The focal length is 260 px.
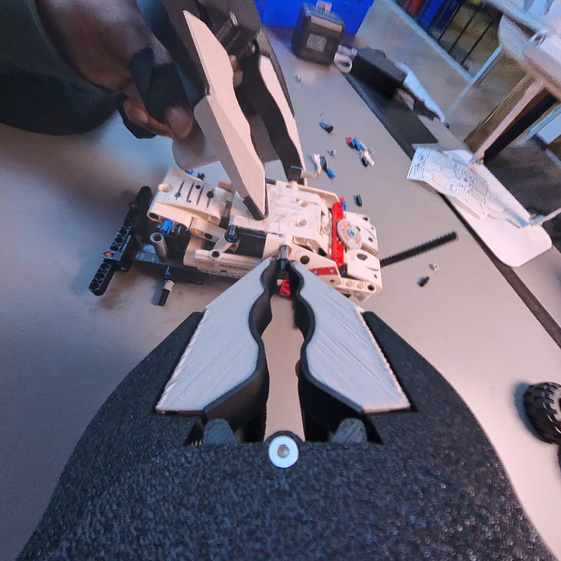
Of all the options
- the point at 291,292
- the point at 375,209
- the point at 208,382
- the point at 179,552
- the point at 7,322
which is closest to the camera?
the point at 179,552

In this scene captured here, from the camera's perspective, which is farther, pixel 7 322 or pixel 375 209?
pixel 375 209

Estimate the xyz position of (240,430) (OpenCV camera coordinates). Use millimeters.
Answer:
(-27, 102, 174)

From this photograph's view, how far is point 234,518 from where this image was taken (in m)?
0.042

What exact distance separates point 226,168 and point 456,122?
10.230 feet

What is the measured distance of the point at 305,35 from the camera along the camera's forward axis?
0.441 meters

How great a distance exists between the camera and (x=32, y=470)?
0.140 metres

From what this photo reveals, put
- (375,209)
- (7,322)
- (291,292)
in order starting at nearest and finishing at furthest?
(291,292)
(7,322)
(375,209)

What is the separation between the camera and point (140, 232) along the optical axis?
0.645ft

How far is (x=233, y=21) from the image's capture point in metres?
0.154

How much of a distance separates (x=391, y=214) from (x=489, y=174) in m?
0.282

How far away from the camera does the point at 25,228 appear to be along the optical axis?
0.199 meters

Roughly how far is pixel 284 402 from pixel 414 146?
18.25 inches

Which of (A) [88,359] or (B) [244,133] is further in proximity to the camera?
(A) [88,359]

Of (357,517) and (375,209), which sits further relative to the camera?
(375,209)

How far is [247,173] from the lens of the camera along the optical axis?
146 mm

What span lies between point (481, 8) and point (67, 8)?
529.3cm

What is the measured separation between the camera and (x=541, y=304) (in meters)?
0.334

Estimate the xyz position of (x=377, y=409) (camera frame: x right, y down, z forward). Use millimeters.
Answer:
(24, 32, 62)

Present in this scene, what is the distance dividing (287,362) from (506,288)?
0.318m

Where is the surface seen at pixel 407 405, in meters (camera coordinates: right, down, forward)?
(0.032, 0.031, 0.063)

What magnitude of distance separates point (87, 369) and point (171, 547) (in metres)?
0.168

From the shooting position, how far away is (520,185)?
2152mm
